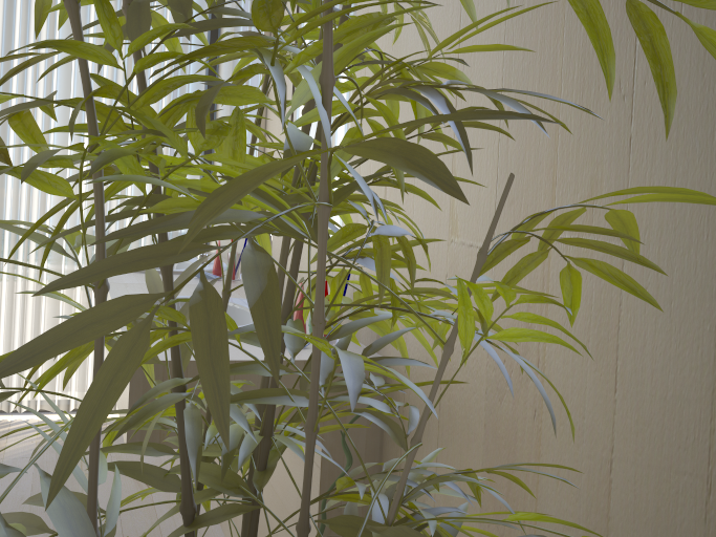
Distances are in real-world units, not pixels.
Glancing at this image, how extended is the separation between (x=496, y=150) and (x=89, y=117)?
0.98 metres

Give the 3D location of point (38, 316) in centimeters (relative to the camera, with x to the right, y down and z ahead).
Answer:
(-143, 21, 414)

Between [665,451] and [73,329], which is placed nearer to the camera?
[73,329]

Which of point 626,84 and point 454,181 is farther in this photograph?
point 626,84

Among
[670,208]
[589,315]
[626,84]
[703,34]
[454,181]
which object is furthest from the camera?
[589,315]

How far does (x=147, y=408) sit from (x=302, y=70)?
0.28m

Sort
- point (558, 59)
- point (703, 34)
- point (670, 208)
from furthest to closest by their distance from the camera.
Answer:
point (558, 59)
point (670, 208)
point (703, 34)

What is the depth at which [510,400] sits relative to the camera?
1.45 m

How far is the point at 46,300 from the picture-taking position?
4.19 m

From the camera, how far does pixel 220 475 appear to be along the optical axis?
81cm

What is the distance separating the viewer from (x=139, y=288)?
287 cm

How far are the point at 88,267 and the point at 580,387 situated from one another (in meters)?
0.91

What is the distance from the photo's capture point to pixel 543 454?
1353 mm

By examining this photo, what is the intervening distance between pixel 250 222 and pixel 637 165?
0.63 m

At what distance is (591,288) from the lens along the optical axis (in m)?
1.23

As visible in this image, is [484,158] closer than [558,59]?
No

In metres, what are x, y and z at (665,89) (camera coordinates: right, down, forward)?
(0.19, -0.11, 0.56)

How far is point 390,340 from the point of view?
89cm

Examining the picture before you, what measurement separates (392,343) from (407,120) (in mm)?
1022

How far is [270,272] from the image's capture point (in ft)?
1.59

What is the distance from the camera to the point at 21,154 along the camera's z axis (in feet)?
13.2

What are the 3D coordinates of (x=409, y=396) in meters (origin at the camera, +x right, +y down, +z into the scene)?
(0.10, 0.25, 1.86)

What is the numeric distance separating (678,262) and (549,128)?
1.15 ft
